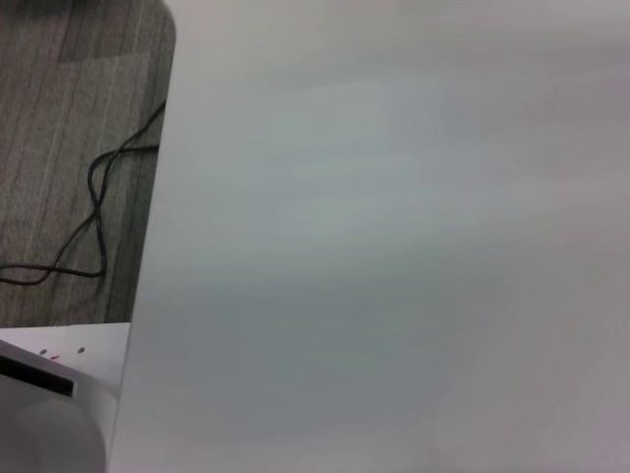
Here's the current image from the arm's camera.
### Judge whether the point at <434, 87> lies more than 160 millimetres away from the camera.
yes

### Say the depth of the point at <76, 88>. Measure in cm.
approximately 140 centimetres

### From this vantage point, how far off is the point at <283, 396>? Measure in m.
approximately 0.22 metres

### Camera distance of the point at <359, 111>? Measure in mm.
approximately 270 millimetres

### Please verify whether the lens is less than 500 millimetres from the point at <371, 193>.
yes

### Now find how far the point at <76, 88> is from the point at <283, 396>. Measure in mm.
approximately 1367 millimetres

